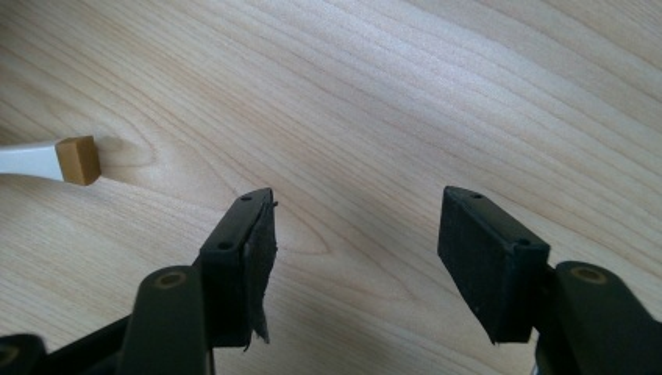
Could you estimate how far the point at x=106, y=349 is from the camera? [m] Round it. 0.06 m
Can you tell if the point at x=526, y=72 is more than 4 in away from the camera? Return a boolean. True
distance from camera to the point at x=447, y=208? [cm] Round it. 9 cm
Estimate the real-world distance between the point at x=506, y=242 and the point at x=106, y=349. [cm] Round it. 8 cm
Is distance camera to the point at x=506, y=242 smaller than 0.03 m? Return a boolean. False
